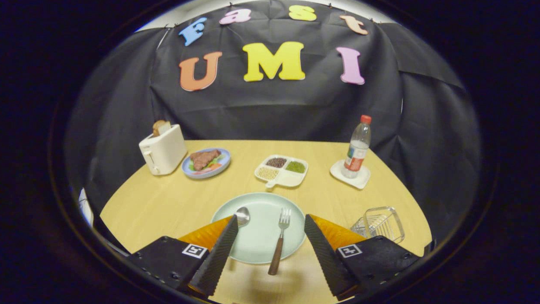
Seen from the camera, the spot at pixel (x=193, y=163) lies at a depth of 46.5 centimetres.
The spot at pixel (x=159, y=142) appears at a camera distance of 35.6 centimetres.
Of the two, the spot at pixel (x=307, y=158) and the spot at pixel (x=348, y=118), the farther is the spot at pixel (x=348, y=118).
